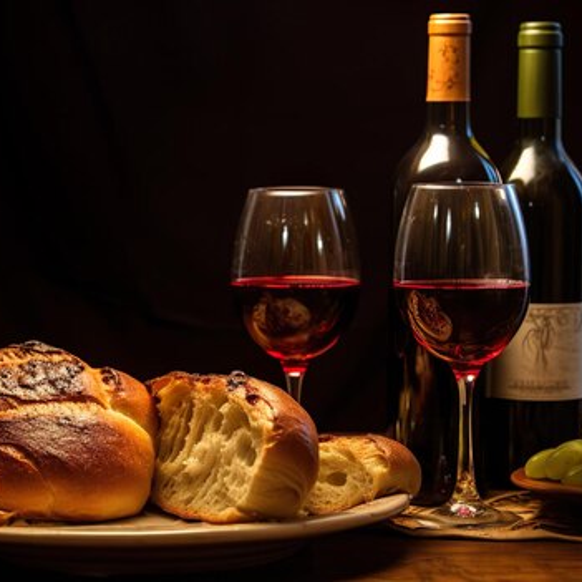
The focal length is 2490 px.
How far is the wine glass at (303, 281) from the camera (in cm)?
161.3
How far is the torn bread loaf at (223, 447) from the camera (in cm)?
151.2
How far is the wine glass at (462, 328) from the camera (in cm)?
157.9
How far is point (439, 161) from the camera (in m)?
1.680
